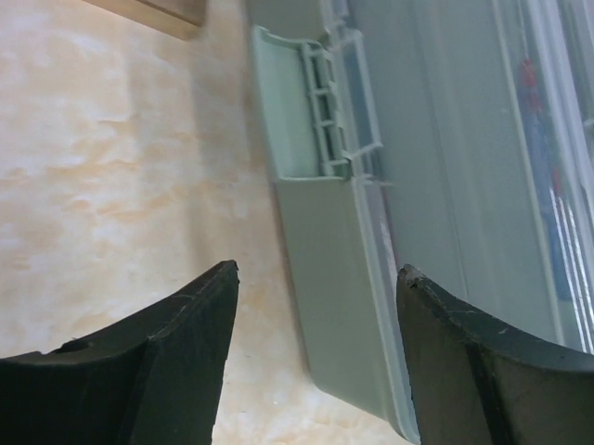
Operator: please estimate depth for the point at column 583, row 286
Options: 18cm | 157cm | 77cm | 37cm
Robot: 18cm
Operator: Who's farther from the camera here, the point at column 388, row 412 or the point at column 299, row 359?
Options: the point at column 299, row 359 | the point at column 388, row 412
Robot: the point at column 299, row 359
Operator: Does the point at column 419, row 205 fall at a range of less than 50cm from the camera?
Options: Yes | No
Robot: Yes
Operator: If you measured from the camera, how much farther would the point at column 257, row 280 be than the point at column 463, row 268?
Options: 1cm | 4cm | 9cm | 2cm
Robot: 9cm
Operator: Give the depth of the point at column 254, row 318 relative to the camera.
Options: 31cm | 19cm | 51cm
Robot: 31cm
